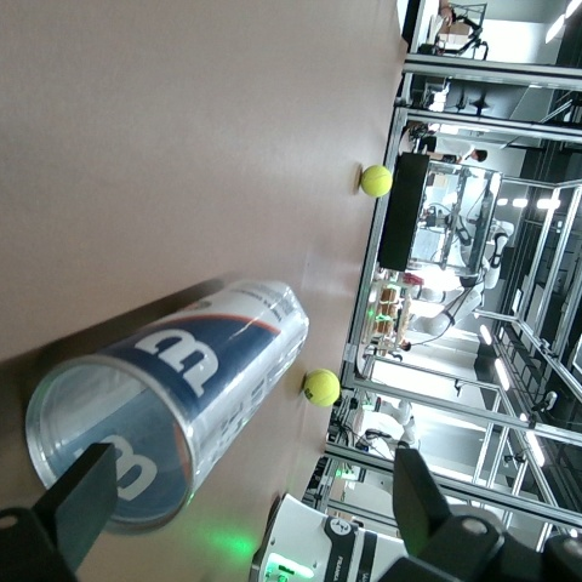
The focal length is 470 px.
In gripper coordinates, the offset from the fingertips to the can at <172, 393> is 35 mm to the left, 20 mm up and 29 mm forward.
